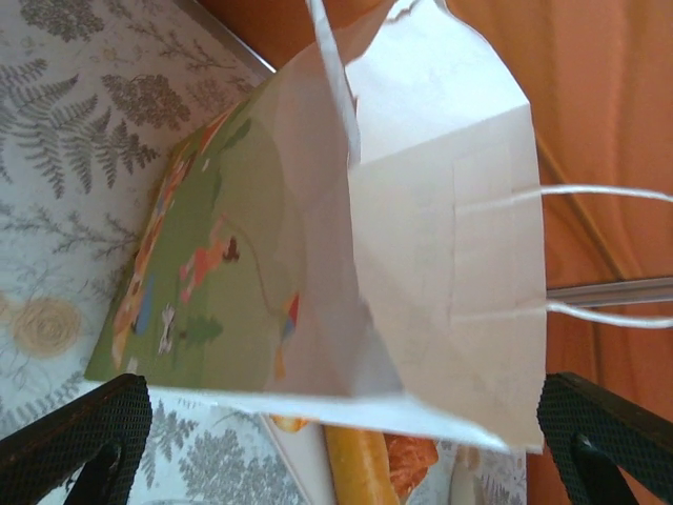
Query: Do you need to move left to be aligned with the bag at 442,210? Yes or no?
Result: no
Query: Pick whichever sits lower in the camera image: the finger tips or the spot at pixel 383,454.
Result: The spot at pixel 383,454 is lower in the camera image.
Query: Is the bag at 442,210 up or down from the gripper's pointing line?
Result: In the gripper frame, pointing straight at the bag at 442,210 requires the gripper to move down.
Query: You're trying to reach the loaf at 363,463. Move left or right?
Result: Right, that's it.
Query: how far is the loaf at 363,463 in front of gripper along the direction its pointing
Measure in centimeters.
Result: Approximately 18.4 cm.
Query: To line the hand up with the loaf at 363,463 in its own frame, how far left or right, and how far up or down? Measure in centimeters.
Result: It's 2.1 cm to the right and 27.6 cm down in the gripper's frame.
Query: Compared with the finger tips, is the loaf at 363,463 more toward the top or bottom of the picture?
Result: The loaf at 363,463 is closer to the bottom edge than the finger tips.
